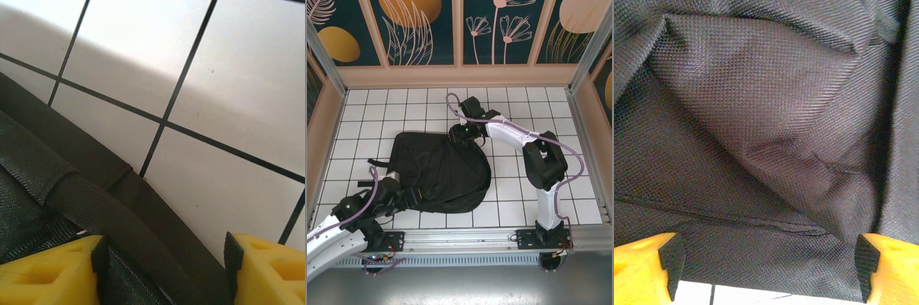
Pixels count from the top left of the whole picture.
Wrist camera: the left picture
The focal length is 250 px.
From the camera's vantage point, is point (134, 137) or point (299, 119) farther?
point (134, 137)

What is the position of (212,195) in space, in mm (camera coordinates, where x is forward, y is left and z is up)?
(163, -39, -29)

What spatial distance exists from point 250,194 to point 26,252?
0.410ft

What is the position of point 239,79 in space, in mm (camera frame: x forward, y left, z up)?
(159, -56, 47)

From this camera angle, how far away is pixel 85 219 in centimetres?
9.7

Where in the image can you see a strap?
[53,183]

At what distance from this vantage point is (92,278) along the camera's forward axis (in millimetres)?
77

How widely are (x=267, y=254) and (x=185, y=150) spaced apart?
0.105m

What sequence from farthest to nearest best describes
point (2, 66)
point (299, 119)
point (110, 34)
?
point (2, 66) > point (110, 34) > point (299, 119)

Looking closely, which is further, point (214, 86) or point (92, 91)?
point (92, 91)

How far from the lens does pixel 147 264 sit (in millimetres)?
94

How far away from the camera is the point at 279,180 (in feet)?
0.489

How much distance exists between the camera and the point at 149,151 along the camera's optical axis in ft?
0.588

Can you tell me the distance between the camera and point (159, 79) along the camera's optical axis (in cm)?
17.8

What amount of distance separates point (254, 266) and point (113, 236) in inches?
2.05

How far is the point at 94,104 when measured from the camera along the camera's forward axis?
0.197 m

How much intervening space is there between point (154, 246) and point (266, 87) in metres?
0.118

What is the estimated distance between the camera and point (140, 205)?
0.547 ft
